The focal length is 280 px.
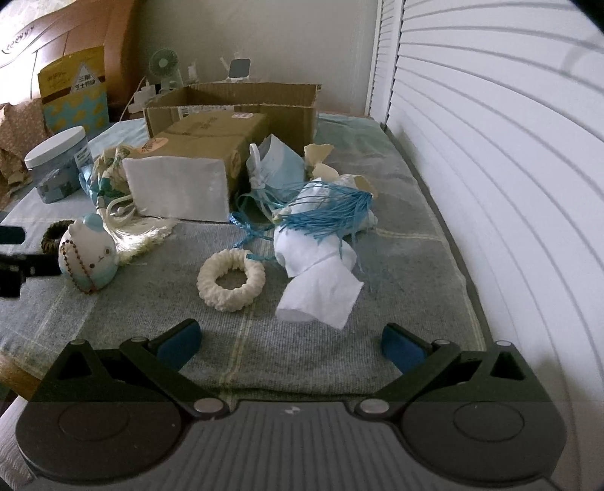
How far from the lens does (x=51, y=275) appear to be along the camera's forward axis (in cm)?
17.7

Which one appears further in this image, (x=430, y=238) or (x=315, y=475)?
(x=430, y=238)

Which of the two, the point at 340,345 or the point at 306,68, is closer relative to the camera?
the point at 340,345

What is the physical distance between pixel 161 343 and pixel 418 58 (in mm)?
452

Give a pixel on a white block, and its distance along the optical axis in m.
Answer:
[177, 189], 0.206 m

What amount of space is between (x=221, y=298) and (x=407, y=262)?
133 mm

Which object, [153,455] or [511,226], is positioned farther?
[511,226]

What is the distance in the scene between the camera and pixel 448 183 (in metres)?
0.248

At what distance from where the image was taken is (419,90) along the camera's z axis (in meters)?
0.310

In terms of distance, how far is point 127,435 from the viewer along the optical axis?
41mm

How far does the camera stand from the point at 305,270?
0.150 metres

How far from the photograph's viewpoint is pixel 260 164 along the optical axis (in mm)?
206

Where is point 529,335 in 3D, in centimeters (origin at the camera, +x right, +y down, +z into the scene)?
(14.1, 4.4, 11.9)

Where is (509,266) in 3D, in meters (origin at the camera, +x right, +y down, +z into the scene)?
(0.146, 0.004, 0.149)

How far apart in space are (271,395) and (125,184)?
232mm

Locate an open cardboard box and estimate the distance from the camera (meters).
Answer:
(234, 106), 0.283 meters

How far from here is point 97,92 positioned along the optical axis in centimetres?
64.9

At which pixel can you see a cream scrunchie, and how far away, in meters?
(231, 280), 0.181 meters

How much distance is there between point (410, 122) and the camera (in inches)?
13.97

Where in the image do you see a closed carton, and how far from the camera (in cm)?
(196, 151), 19.3 cm

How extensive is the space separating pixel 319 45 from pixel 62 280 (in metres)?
1.007
